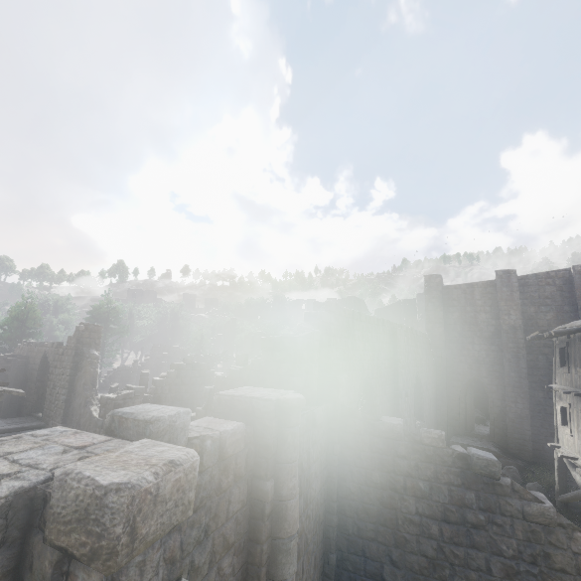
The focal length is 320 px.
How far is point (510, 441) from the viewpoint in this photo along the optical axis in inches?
845

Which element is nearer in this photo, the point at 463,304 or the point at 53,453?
the point at 53,453

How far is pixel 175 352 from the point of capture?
39410 millimetres

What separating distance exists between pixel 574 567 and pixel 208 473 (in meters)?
9.47

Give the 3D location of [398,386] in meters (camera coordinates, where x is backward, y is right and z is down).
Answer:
(-16.47, 5.58, 5.04)

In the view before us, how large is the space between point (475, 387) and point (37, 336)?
143 ft

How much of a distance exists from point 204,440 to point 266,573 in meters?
3.04

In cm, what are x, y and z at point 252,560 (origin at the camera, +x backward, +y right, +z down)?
(-534, -64, 460)

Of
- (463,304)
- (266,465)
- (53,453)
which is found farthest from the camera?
(463,304)

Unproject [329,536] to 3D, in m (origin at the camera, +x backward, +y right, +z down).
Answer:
(-9.42, 1.15, 7.37)

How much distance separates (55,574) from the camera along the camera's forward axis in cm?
197

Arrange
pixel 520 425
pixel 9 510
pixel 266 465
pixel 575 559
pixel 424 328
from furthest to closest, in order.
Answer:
pixel 424 328
pixel 520 425
pixel 575 559
pixel 266 465
pixel 9 510

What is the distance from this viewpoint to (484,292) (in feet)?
79.7

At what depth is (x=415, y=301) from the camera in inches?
2217

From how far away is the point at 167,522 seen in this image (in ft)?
7.32

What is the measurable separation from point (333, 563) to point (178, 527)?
9391mm

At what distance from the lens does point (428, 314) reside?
84.9 feet

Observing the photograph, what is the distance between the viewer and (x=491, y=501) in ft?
27.7

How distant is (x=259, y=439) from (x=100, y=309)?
42895mm

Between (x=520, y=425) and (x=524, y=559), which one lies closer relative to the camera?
(x=524, y=559)

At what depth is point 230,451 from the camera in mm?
4845

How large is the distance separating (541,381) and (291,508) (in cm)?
2306

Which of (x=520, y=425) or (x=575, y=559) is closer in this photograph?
(x=575, y=559)
